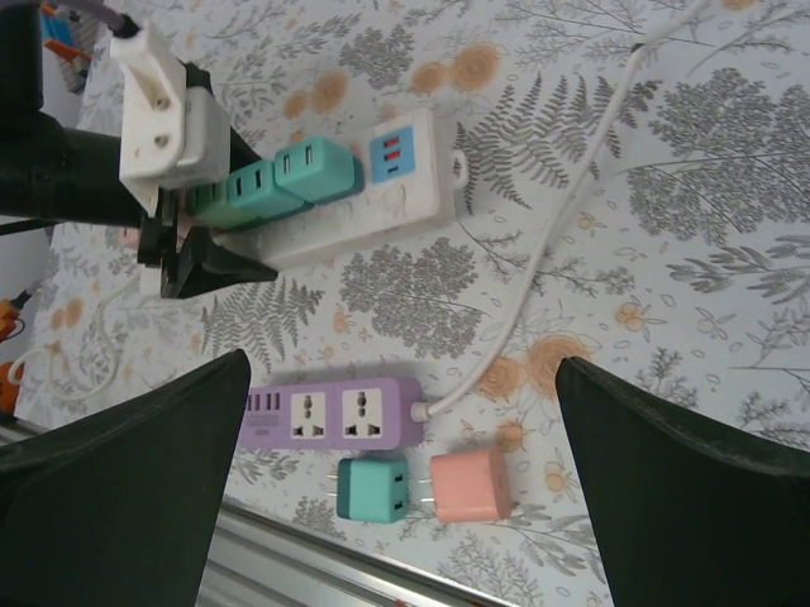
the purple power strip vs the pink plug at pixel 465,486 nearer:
pink plug
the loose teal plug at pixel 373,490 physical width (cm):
5.0
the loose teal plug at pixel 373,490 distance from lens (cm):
33.7
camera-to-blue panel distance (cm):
33.4
